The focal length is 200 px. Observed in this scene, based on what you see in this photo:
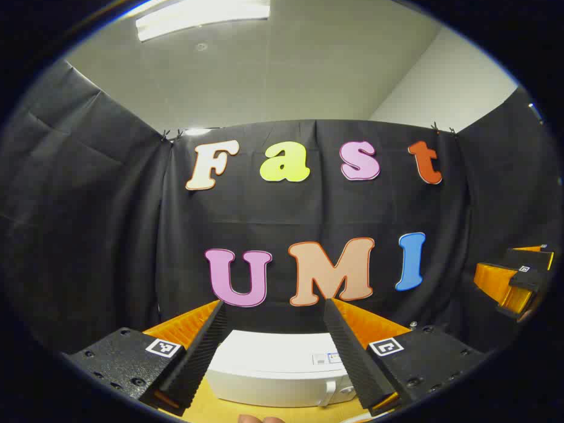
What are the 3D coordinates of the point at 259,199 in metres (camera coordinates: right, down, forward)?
(-0.093, -0.059, 0.803)

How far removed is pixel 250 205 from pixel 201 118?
75.36 inches

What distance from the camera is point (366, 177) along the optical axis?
0.761 meters

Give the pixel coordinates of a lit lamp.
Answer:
(203,16)

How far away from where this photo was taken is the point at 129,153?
0.647 m

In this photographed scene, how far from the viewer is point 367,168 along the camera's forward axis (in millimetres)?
769

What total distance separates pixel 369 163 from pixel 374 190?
0.143 m

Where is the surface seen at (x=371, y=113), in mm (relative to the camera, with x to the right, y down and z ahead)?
(1163, -1423, 1999)

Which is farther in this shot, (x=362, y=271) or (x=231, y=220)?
(x=231, y=220)

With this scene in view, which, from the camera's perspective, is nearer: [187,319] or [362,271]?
[187,319]

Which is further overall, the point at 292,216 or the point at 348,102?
the point at 348,102

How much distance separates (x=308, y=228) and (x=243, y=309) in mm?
466

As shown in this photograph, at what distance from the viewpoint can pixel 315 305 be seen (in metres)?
0.653

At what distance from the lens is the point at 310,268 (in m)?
0.686

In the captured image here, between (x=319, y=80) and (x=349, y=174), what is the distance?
159.6cm

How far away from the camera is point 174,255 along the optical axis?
782 mm

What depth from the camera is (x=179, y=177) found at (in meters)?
0.904

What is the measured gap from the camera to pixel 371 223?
2.309ft
